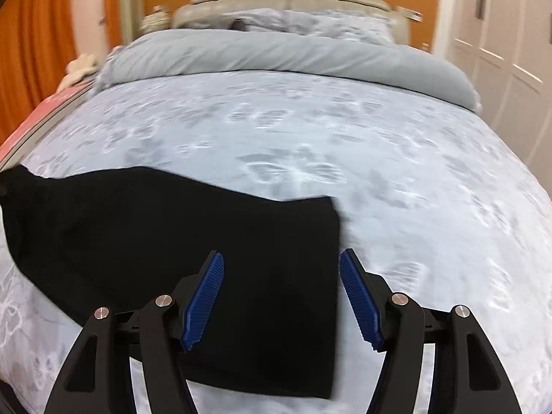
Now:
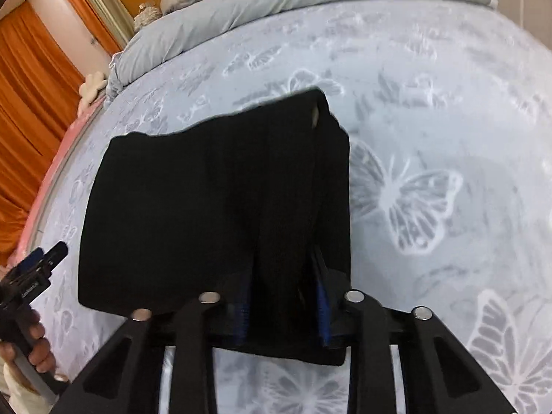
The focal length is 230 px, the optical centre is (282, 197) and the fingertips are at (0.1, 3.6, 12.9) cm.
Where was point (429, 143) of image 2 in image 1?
[405, 239]
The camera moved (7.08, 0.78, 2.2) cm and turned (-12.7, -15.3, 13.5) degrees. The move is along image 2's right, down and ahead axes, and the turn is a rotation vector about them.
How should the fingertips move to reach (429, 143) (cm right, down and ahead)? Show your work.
Same point in image 1: (405, 239)
Lens distortion: large, but it mostly cancels out here
With the camera's turn undone = (405, 239) rotated by (12.7, 15.3, -13.5) degrees = (501, 147)
Parallax in x = 501 - 429 = 72 px
Pixels from centre = 501 - 282 = 219 px
Depth = (focal length * move right - pixels from centre * move ahead) / parallax = (230 * 7.08 - 219 * 2.2) / 72 = (1628.4 - 481.8) / 72 = 1146.6 / 72 = 15.9 cm
Right of the camera ≈ 12.2 cm
Down from the camera ≈ -4.5 cm
Offset = (right, down, depth) - fingertips = (12.2, -4.5, 15.9) - (0.1, 3.6, 12.9) = (12.1, -8.1, 3.0) cm
Between the fingers? no
